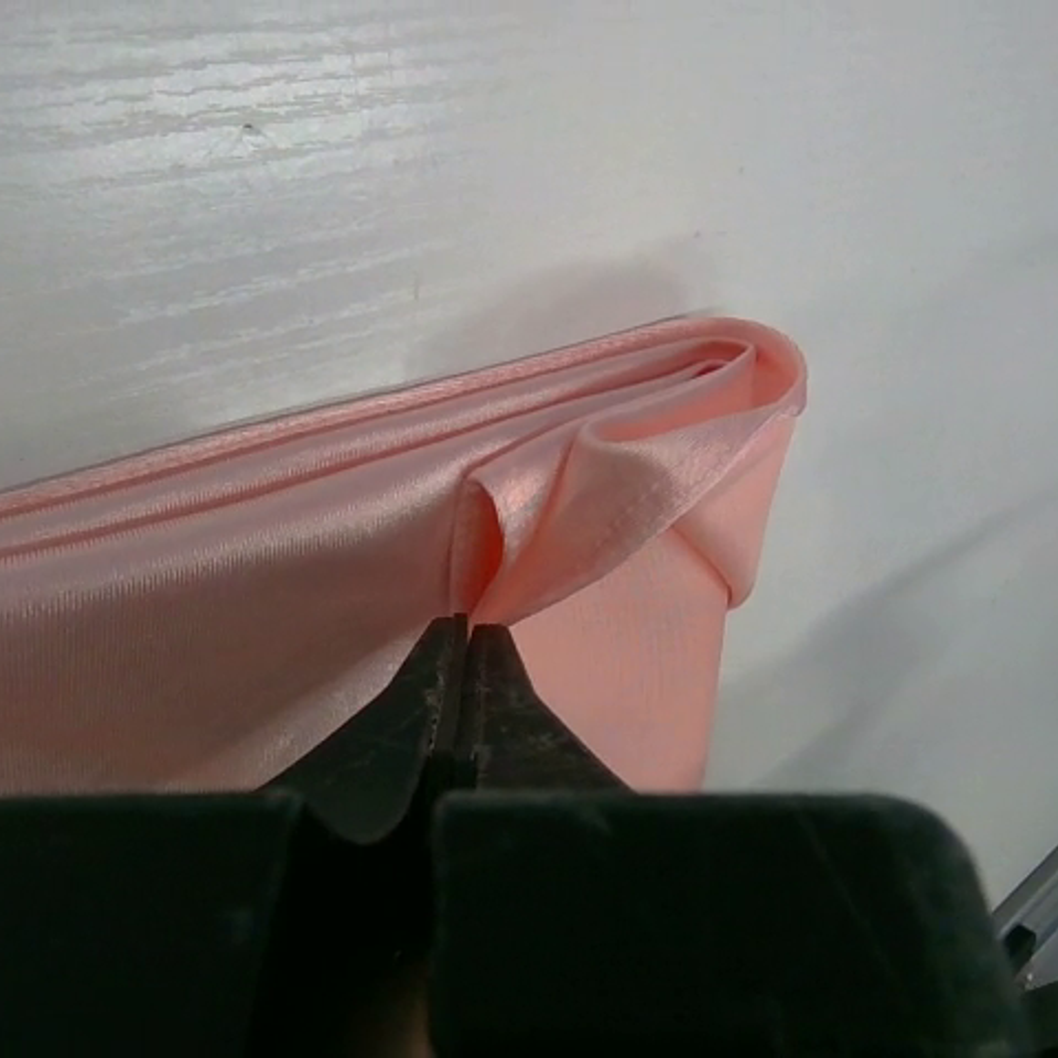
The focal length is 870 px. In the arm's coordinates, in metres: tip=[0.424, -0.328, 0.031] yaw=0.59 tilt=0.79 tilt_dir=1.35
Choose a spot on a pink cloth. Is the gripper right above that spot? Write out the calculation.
Pink cloth: at (168, 618)
Going straight down, the gripper lands at: (422, 603)
Offset right in the picture ≈ -0.048 m
Offset up in the picture ≈ 0.019 m
Picture right, in the arm's axes = (cos(yaw), sin(yaw)) = (cos(0.59), sin(0.59)) = (0.831, 0.556)
Picture up, in the arm's axes = (-sin(yaw), cos(yaw)) = (-0.556, 0.831)
Move = offset right · picture right + offset up · picture up = -0.048 · (0.831, 0.556) + 0.019 · (-0.556, 0.831) = (-0.050, -0.011) m
New position = tip + move = (0.424, -0.328) + (-0.050, -0.011) = (0.374, -0.339) m
Distance to move = √((-0.050)² + (-0.011)²) = 0.051 m
Lined up (within 0.02 m)? 0.051 ≥ 0.02, so no
